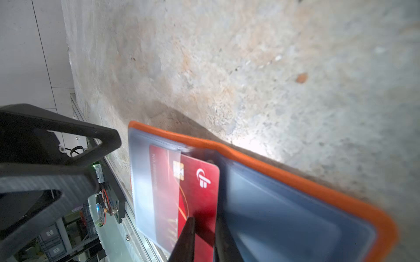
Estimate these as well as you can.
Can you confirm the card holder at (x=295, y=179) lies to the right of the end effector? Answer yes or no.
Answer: Yes
